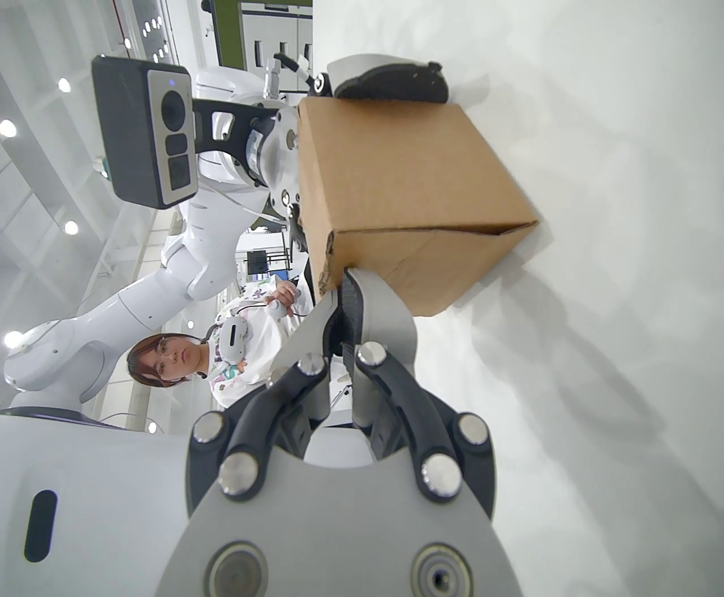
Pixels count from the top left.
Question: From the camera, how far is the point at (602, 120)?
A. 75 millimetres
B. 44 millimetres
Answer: A. 75 millimetres

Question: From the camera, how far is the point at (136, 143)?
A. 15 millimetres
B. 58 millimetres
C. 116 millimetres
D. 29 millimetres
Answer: C. 116 millimetres

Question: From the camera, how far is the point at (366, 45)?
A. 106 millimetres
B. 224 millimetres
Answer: B. 224 millimetres

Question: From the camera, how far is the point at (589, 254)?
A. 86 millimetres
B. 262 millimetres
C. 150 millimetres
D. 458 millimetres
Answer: A. 86 millimetres

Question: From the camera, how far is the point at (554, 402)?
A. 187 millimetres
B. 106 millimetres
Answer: B. 106 millimetres

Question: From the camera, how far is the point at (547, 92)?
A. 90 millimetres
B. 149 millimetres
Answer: A. 90 millimetres

